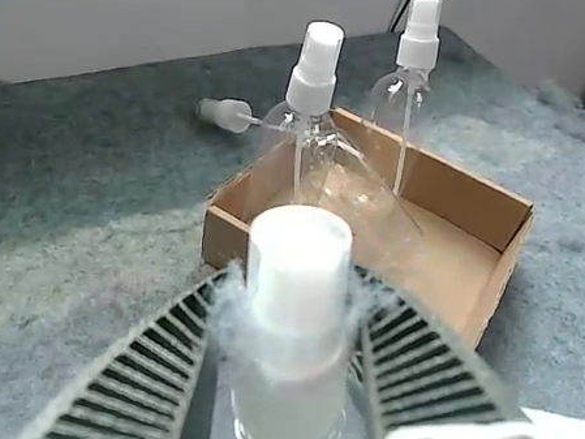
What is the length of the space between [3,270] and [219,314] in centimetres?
24.4

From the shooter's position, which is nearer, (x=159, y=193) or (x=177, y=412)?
(x=177, y=412)

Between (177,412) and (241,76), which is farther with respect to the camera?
(241,76)

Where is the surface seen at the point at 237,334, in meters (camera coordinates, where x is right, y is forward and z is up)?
(-0.010, 0.111, -0.021)

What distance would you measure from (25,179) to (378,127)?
0.744ft

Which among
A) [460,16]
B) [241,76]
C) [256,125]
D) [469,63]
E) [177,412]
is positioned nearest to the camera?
[177,412]

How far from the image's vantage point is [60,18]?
43.0 centimetres

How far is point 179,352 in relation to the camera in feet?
0.341

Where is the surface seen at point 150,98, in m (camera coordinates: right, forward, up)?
(-0.113, 0.461, 0.096)

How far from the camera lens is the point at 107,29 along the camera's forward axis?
459 mm

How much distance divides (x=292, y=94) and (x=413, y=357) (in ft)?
0.712

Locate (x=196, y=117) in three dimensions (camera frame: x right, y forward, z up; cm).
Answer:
(-7.6, 45.5, 8.0)

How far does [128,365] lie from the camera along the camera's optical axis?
0.099 meters

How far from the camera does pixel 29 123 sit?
0.406 metres

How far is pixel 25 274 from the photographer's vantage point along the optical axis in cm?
31.5

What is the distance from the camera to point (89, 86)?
1.491 ft

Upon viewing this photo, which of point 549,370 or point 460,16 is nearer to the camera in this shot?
point 549,370

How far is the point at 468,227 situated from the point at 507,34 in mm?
523

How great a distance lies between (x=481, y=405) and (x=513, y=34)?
33.88 inches

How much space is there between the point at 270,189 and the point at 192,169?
0.286 feet

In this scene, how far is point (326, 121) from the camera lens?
0.313 m

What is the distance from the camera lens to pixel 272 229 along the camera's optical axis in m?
0.103

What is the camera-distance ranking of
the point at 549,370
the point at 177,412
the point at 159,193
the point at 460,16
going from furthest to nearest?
the point at 460,16 > the point at 159,193 > the point at 549,370 > the point at 177,412
